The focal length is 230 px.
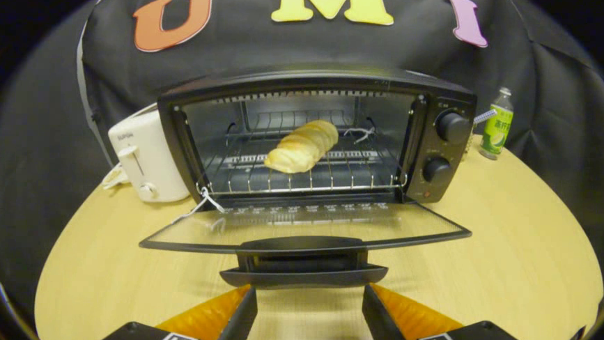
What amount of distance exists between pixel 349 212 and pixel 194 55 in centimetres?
62.6

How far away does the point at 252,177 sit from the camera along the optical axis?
29.8 centimetres

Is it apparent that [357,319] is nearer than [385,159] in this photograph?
Yes

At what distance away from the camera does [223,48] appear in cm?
51.9

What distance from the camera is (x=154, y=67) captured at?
1.680 ft

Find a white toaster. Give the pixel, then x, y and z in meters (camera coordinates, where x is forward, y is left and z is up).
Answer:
[145,155], at (0.268, 0.219, 0.034)

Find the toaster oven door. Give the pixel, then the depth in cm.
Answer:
[306,227], 26.7 cm

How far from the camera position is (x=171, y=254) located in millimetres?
234

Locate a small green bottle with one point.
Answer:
(497, 125)

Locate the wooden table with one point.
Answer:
(508, 253)

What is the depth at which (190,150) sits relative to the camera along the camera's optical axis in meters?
0.232

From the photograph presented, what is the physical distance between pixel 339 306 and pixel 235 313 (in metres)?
0.123

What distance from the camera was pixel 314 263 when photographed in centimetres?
13.9

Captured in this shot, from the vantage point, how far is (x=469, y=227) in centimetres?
24.8

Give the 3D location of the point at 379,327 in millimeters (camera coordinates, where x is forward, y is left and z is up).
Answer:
(87, -41, -93)

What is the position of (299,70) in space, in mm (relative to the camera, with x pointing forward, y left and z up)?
(203, 3, 112)

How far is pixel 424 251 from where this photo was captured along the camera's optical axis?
0.222 meters

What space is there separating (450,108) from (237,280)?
0.863ft

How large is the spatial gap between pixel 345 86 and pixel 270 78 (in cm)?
6.6

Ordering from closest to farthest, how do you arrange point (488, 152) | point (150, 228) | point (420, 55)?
1. point (150, 228)
2. point (488, 152)
3. point (420, 55)

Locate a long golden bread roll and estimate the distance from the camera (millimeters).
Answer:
(302, 146), 230 millimeters

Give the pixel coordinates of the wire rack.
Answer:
[306,173]

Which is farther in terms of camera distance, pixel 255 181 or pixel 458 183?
pixel 458 183
